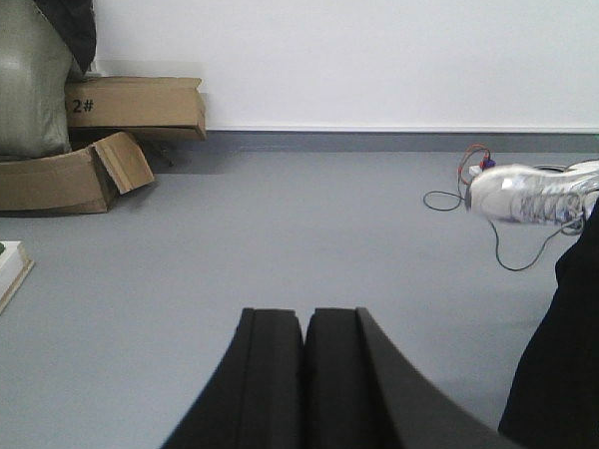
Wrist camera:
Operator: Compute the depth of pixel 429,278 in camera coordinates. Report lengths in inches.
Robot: 61.1 inches.
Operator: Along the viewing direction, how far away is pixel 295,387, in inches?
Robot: 3.7 inches.
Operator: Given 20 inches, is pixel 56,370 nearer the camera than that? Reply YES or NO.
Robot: NO.
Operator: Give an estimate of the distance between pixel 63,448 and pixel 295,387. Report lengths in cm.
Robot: 117.5 centimeters.
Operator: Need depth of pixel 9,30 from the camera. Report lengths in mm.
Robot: 1647 millimeters.
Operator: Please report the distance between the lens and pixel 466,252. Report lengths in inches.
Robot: 65.8 inches.
